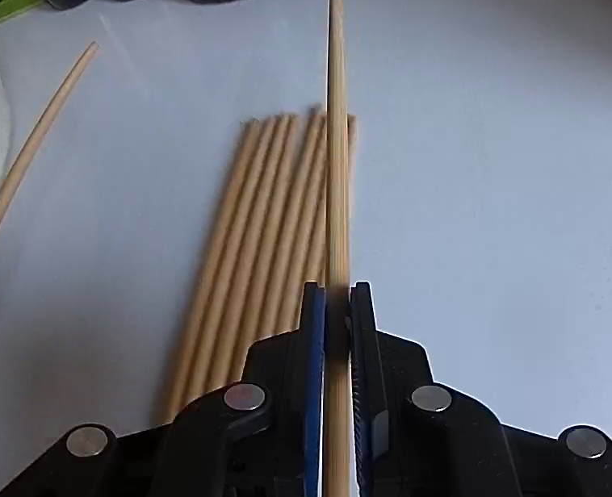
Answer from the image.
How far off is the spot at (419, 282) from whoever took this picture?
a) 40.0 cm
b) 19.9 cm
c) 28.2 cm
b
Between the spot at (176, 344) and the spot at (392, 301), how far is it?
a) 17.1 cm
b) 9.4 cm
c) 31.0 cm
b
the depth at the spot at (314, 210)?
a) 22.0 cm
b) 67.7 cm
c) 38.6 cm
a
